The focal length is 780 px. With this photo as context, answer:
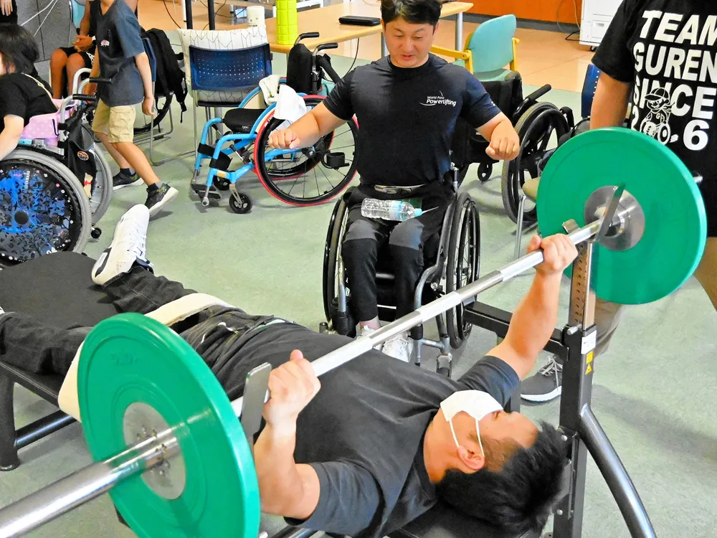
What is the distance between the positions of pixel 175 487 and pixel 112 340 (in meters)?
0.22

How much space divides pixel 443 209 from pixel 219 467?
1644 mm

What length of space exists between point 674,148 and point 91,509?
1.72 meters

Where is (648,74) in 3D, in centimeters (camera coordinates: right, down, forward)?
(69, -46, 187)

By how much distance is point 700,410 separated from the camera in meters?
2.42

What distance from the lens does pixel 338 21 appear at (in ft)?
15.8

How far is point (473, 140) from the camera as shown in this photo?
3.31 metres

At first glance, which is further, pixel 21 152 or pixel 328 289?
pixel 21 152

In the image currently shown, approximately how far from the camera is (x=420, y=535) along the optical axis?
1.45 m

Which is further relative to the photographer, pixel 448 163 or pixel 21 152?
pixel 21 152

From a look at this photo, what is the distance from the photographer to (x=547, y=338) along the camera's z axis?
1.67m

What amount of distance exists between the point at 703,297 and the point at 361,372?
201 cm

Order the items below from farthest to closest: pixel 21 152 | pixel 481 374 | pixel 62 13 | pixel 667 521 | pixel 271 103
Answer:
pixel 62 13, pixel 271 103, pixel 21 152, pixel 667 521, pixel 481 374

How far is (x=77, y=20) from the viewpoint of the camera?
19.5ft

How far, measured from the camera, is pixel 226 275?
3.32 metres

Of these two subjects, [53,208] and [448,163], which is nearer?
[448,163]

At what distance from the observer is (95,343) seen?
1126 mm

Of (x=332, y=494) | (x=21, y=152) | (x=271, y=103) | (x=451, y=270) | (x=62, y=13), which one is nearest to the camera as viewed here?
(x=332, y=494)

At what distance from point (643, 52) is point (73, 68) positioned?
156 inches

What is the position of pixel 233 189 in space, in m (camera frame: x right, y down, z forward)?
(-0.63, -0.40, 3.92)

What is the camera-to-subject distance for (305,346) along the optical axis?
1.70 meters

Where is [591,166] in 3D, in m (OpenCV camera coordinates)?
(0.51, -0.22, 1.70)

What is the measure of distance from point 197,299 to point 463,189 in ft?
7.73
